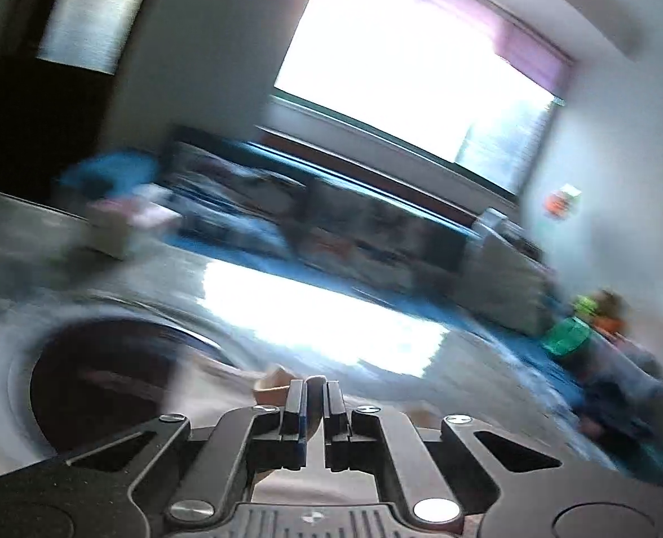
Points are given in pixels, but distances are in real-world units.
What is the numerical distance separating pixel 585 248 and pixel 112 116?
2.884m

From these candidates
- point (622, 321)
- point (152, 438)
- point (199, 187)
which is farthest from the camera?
point (622, 321)

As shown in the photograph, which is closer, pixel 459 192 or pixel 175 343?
pixel 175 343

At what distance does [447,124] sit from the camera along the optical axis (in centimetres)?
290.3

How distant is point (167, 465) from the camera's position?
7.4cm

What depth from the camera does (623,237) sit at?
204.6 cm

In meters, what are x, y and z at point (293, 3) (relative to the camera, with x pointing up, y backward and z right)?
(1.353, -1.801, -0.179)

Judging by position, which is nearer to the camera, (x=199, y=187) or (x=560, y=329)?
(x=199, y=187)

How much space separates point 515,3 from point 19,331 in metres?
3.305

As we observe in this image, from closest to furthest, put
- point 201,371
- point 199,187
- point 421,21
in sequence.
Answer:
point 201,371 → point 199,187 → point 421,21

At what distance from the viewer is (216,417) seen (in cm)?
33.9

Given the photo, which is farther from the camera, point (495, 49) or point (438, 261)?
point (495, 49)

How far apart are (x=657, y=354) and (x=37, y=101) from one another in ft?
11.991

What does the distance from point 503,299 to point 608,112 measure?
1.648 meters

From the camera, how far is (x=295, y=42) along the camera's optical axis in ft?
6.221

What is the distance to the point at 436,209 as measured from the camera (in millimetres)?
2650

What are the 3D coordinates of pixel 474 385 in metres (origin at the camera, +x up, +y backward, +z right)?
(-0.178, -0.604, 0.225)

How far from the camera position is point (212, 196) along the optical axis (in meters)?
1.701

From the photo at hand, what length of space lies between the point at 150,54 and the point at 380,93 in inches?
63.15

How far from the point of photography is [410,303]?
191.0cm

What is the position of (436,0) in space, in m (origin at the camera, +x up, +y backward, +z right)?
(1.953, -2.495, 0.771)

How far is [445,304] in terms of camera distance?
210.5cm

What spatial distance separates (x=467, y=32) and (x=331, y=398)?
3262 mm
